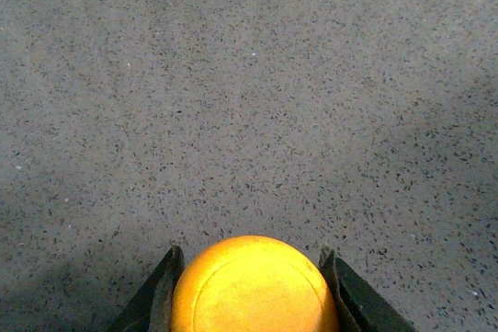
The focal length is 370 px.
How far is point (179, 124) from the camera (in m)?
0.220
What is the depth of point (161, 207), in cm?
19.0
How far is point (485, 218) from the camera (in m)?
0.190
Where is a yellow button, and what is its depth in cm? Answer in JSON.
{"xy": [254, 329], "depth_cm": 7.7}
